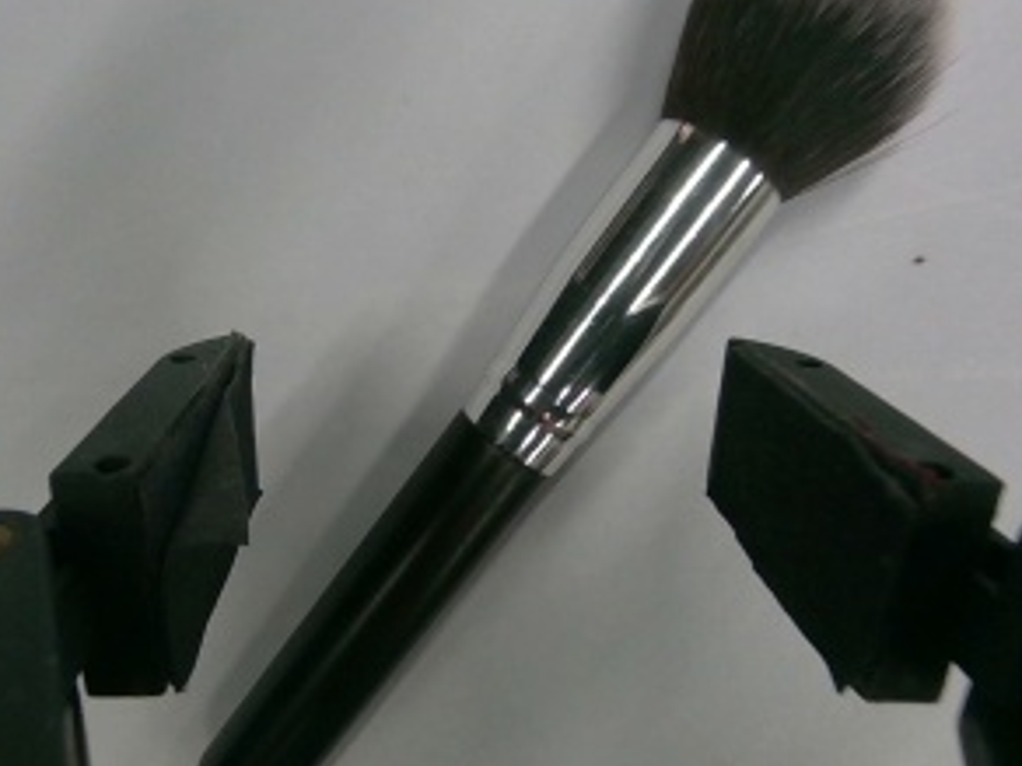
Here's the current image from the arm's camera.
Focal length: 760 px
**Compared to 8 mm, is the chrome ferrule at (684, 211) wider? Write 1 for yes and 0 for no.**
1

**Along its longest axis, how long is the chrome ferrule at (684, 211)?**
Around 51 mm, longest side.

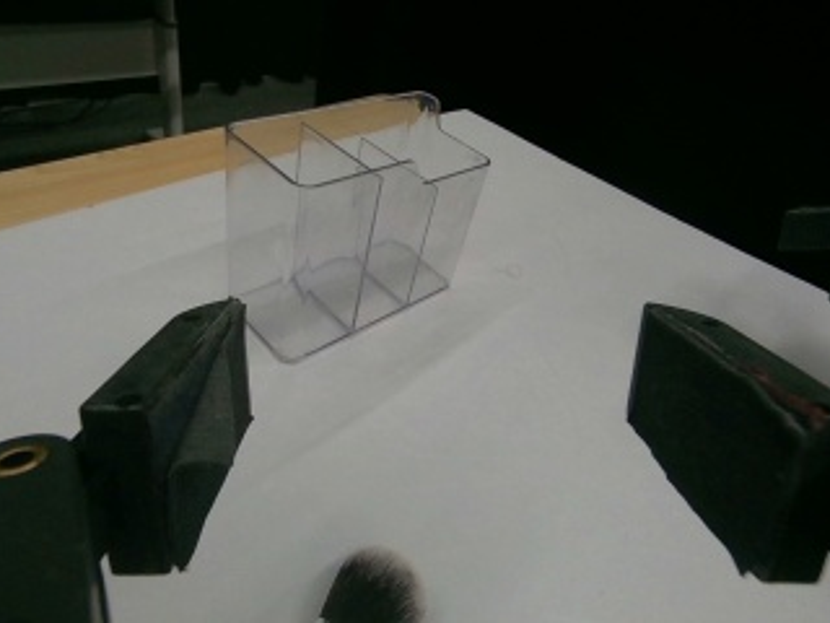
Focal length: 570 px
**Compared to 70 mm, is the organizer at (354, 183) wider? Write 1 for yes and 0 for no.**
1

